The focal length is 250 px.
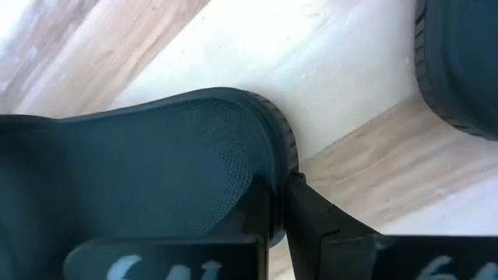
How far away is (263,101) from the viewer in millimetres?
117

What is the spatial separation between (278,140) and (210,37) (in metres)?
0.061

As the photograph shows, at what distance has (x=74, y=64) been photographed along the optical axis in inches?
5.86

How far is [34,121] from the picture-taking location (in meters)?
0.155

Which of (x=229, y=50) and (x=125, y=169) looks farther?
(x=125, y=169)

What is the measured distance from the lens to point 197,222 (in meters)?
0.138

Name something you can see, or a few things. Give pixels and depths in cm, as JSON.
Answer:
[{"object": "black slide", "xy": [147, 171], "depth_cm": 14.3}]

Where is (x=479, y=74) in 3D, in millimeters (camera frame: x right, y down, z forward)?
(73, -22, 80)

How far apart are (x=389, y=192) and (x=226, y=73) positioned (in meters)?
0.095

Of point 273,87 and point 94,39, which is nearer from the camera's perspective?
point 273,87

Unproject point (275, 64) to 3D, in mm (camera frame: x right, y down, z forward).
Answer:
(11, -36, 116)

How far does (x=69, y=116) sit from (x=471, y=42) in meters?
0.203

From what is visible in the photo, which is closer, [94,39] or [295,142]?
[295,142]

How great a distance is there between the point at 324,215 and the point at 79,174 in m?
0.159

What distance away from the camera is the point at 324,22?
10.6cm

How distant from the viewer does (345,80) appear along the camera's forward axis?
109mm

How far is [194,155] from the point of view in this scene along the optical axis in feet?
0.429

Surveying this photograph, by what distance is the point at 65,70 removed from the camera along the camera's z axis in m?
0.152
